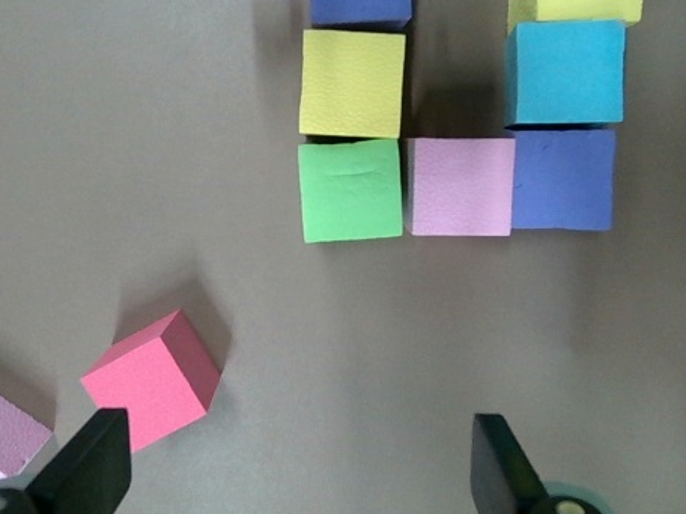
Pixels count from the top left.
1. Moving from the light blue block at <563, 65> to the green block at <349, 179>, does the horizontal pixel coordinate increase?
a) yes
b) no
b)
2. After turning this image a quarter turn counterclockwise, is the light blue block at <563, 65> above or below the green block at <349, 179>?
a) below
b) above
b)
